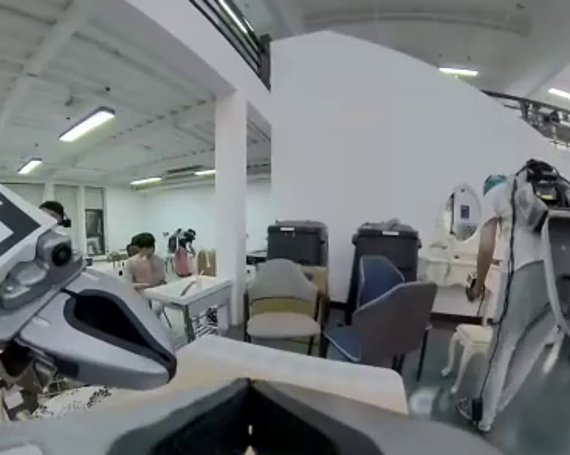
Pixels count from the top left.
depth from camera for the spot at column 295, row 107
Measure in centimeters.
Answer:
294.3 cm
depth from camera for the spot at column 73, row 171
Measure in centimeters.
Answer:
385.0 cm
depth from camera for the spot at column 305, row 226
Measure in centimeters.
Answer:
221.3 cm
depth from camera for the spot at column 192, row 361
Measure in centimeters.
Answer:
55.1 cm
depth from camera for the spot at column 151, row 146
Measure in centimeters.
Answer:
389.4 cm
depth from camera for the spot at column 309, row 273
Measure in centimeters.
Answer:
198.2 cm
